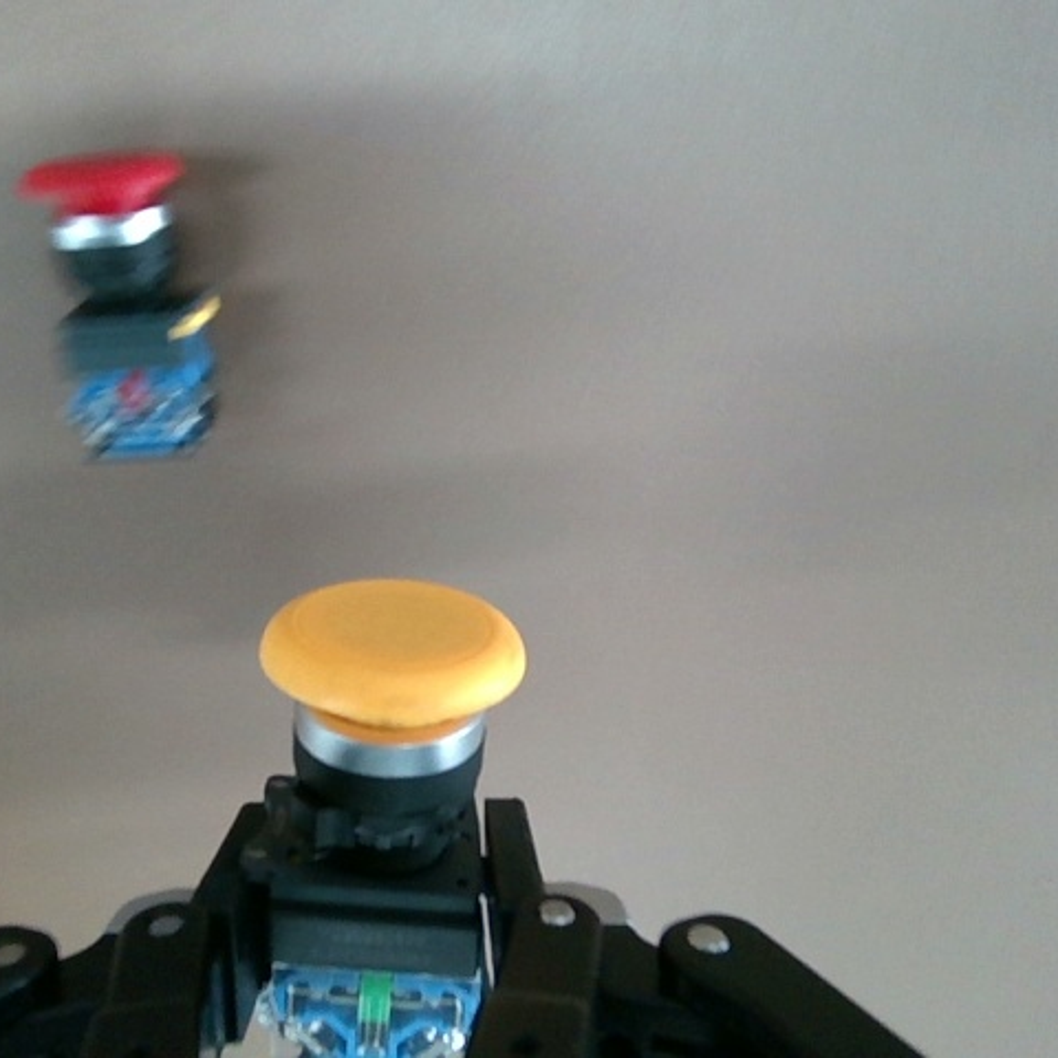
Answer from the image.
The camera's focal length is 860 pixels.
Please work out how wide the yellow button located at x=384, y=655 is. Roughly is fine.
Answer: 0.04 m
